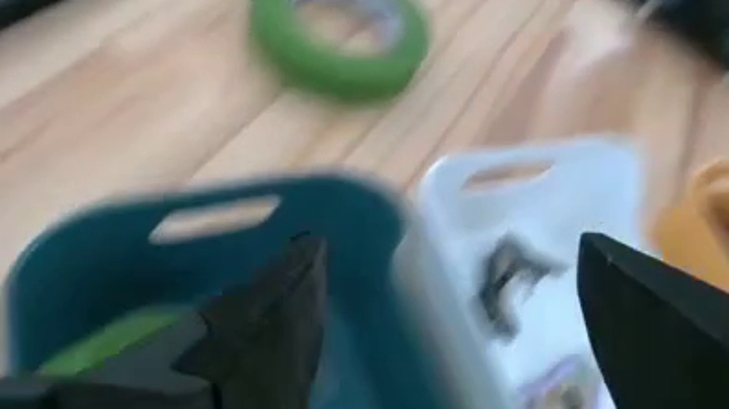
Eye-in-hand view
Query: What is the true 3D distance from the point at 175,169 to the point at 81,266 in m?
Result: 0.106 meters.
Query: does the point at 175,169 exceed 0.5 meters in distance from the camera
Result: No.
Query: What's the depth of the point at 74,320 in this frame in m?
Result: 0.223 meters.
